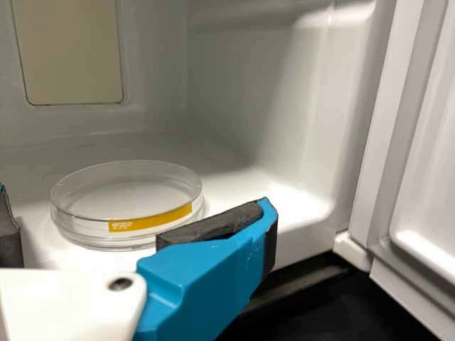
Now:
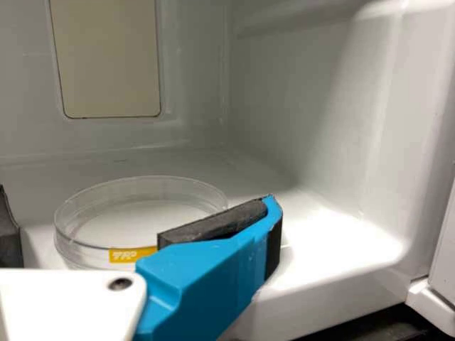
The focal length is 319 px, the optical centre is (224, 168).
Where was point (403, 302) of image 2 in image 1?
[331, 249]
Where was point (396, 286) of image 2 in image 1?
[325, 238]
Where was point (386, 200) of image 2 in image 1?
[318, 172]
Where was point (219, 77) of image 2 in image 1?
[177, 66]
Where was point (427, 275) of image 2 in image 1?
[347, 228]
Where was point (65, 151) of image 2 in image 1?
[30, 137]
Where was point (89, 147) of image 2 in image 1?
[53, 133]
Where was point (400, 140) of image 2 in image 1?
[327, 126]
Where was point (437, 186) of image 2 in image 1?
[352, 160]
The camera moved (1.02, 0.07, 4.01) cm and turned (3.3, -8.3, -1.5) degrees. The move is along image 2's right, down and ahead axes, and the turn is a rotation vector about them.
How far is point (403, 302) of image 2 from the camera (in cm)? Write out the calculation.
In image 1: (331, 249)
Lens distortion: small
Without the rotation = (331, 249) rotated by (-3.3, 8.3, 1.5) degrees = (385, 278)
Disparity in y = 278 - 302 = -24 px
Pixels from centre = 278 - 168 = 110 px
Depth = (focal length * move down - pixels from centre * move ahead) / disparity = (319 * 0.07 - 110 * 4.01) / (-24) = (22.33 - 441.1) / (-24) = -418.77 / (-24) = 17.4 cm
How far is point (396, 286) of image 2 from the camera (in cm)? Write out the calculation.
In image 1: (325, 238)
Lens distortion: small
Without the rotation = (325, 238) rotated by (-3.3, 8.3, 1.5) degrees = (378, 266)
Disparity in y = 266 - 286 = -20 px
Pixels from centre = 266 - 168 = 98 px
Depth = (focal length * move down - pixels from centre * move ahead) / disparity = (319 * 0.07 - 98 * 4.01) / (-20) = (22.33 - 392.98) / (-20) = -370.65 / (-20) = 18.5 cm
